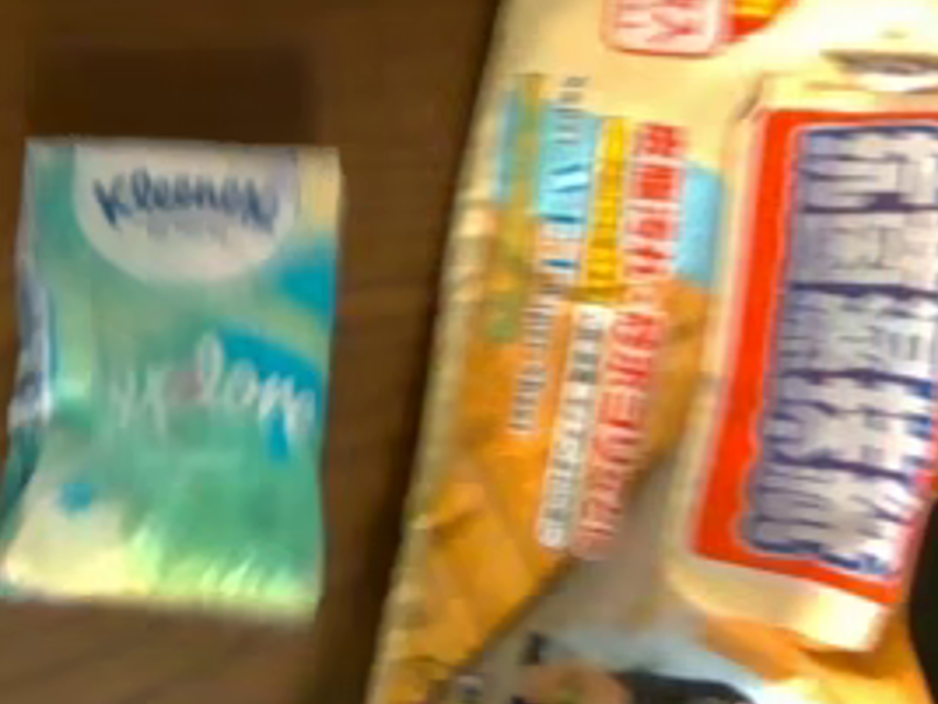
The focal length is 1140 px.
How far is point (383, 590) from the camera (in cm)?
22.3
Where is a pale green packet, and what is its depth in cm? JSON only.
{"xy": [180, 232], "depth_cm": 18.9}
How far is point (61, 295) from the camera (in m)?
0.182
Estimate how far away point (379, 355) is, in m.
0.228
